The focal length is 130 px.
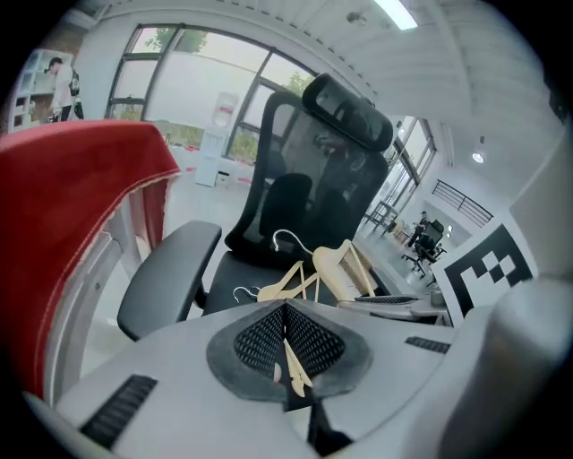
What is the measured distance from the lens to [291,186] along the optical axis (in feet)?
1.356

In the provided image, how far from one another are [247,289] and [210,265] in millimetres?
716

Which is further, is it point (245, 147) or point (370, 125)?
point (245, 147)

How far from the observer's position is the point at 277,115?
335 mm

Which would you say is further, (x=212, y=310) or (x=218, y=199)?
(x=218, y=199)

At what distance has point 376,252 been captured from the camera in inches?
79.20

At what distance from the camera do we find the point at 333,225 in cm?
49.0

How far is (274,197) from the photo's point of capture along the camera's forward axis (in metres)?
0.415

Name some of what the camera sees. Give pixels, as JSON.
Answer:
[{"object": "held hanger", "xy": [329, 270]}]

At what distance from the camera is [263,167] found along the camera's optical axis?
37.8 centimetres

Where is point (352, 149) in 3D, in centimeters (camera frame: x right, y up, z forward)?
(24.1, 30.2, 40.4)

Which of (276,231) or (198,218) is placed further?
(198,218)

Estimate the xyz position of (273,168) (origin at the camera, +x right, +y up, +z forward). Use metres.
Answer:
(-0.034, 0.201, 0.385)

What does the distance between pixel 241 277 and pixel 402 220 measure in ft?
19.118

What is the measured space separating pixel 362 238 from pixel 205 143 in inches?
114.88

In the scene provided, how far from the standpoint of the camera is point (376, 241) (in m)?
2.478

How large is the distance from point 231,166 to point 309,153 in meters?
2.048

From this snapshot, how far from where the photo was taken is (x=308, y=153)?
1.277ft
